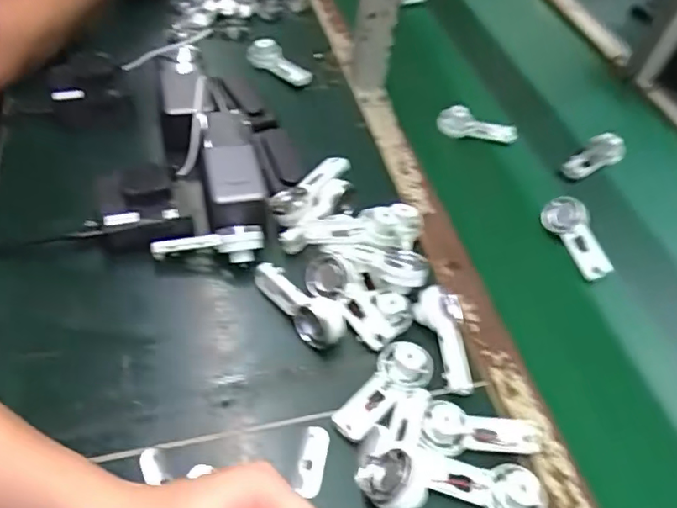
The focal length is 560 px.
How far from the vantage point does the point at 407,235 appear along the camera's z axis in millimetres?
532

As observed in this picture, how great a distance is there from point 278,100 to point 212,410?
0.416 m

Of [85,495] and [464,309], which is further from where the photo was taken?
[464,309]

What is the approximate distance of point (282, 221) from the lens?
52.8 centimetres

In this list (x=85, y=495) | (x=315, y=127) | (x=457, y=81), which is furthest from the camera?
(x=457, y=81)

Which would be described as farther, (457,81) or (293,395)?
(457,81)

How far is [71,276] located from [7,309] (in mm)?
56

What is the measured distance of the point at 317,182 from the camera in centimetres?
54.6

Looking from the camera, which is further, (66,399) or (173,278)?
(173,278)

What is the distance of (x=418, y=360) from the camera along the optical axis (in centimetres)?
44.1

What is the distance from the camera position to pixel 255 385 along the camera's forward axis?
0.440 metres

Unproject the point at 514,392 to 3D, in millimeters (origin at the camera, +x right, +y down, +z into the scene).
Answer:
(146, 114, 463)

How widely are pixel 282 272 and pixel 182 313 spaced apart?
92mm

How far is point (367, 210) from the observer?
514 mm

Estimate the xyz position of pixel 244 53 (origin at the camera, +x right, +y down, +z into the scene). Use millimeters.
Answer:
(-122, -258, 719)

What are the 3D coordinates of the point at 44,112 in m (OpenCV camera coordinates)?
(-0.314, -0.151, 0.596)

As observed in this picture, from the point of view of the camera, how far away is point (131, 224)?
49.5cm

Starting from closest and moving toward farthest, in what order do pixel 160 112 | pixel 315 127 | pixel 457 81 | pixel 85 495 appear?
pixel 85 495
pixel 160 112
pixel 315 127
pixel 457 81

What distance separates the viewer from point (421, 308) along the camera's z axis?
0.474 metres

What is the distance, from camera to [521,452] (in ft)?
1.386

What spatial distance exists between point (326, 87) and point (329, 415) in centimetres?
44.7

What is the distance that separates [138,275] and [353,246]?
7.58 inches

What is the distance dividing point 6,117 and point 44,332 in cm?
27.7
